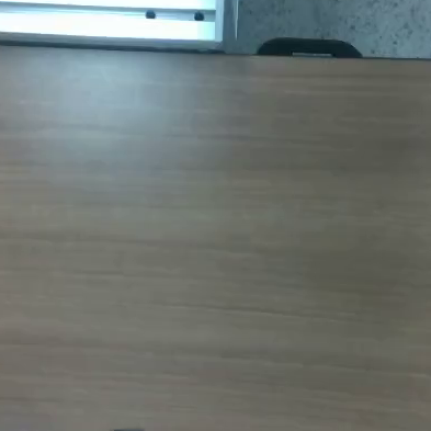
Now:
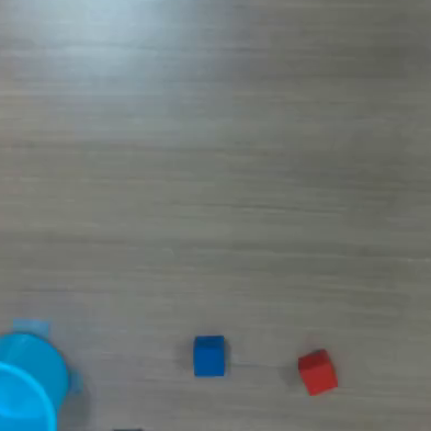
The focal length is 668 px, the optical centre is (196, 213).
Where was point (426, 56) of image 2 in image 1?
out of view
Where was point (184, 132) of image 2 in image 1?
[171, 224]
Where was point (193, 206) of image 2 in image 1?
[179, 307]
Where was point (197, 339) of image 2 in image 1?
out of view
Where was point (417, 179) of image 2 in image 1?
[429, 284]
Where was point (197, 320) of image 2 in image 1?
out of view
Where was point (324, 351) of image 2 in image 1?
out of view
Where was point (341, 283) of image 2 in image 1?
[345, 399]
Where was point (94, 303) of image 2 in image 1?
[63, 414]
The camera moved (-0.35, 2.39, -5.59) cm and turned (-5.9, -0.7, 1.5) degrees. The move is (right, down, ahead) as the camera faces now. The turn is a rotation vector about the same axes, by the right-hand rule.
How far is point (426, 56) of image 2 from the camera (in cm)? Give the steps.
Same point in image 1: out of view, so can't triangulate
Depth: about 51.4 cm
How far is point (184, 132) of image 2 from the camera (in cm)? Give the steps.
Same point in image 1: (171, 224)
Lens distortion: small
With the camera's turn undone = (171, 224) rotated by (5.9, 0.7, -1.5) degrees = (178, 156)
Disparity in y = 156 - 132 = 24 px
Pixels from centre = 156 - 213 = -57 px
Depth = (focal length * move down - pixels from centre * move ahead) / disparity = (668 * 2.39 - (-57) * (-5.59)) / 24 = (1596.52 - 318.63) / 24 = 1277.89 / 24 = 53.2 cm
